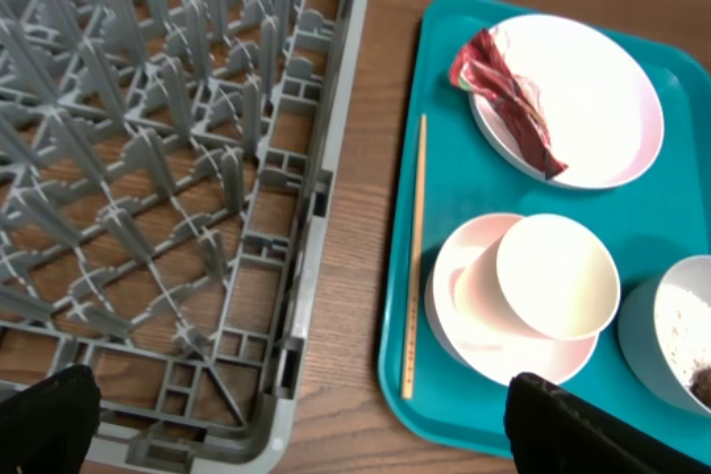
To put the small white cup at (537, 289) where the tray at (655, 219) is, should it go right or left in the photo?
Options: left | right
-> right
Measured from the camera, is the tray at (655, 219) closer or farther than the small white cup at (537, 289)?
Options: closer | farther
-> farther
